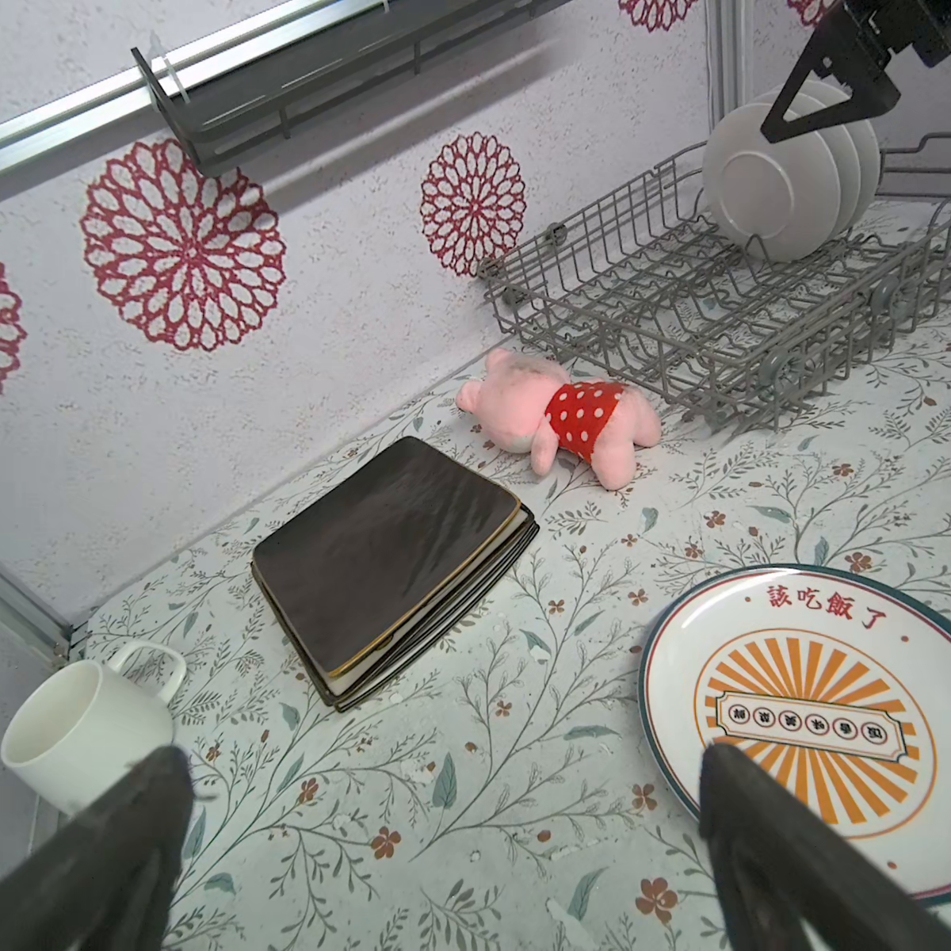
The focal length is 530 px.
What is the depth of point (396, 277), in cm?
72.9
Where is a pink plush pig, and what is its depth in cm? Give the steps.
Pixel: (541, 414)
Edges: (459, 391), (635, 446)
Apparent size = √((635 − 459)² + (446 − 391)²) = 184 px
Real size ≈ 19.4 cm
Depth = focal length × real size / apparent size = 530 × 19.4 / 184 = 55.9 cm
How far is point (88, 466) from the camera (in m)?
0.64
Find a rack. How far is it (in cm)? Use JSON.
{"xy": [632, 292], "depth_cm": 75.3}
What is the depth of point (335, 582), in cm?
45.4
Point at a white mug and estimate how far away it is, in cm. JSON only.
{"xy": [87, 724], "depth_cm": 39.3}
